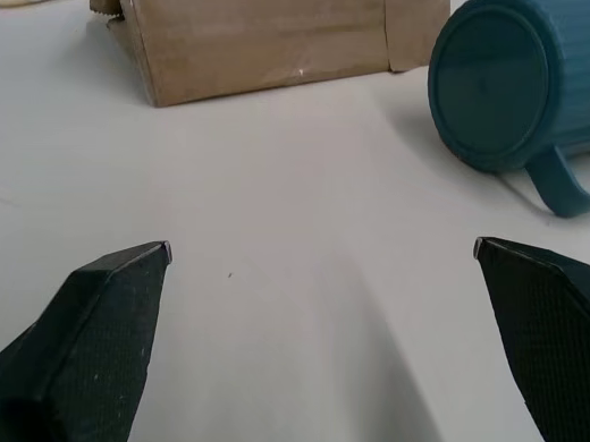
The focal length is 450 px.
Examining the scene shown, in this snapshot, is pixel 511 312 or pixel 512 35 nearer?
pixel 511 312

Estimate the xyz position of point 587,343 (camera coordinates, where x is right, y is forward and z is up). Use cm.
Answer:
(4.3, 6.3, -1.8)

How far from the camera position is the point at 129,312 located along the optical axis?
0.08 m

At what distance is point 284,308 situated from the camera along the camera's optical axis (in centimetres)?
14.3

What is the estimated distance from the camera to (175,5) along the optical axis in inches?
8.58

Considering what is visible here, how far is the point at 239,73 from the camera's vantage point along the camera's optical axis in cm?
24.2

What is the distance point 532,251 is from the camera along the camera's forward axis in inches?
3.30

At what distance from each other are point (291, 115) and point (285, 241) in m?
0.10

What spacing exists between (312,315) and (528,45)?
0.14 metres

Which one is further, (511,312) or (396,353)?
(396,353)

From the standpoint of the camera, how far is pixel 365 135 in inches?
9.24

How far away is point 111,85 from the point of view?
9.80 inches

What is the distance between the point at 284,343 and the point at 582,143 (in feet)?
0.52

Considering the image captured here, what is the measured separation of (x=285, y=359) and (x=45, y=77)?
0.21m

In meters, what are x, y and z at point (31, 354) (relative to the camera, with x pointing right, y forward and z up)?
(-0.035, 0.060, -0.018)

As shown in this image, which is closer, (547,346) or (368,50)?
(547,346)

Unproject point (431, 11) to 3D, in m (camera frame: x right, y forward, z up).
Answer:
(0.091, 0.296, 0.140)

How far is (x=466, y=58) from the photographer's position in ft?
0.65

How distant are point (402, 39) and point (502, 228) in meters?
0.16

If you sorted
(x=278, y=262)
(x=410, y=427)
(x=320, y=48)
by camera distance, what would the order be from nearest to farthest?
1. (x=410, y=427)
2. (x=278, y=262)
3. (x=320, y=48)

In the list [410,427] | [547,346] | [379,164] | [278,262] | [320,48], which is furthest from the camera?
[320,48]

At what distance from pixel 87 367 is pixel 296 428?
0.223 ft

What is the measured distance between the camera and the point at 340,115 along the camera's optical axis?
9.79 inches
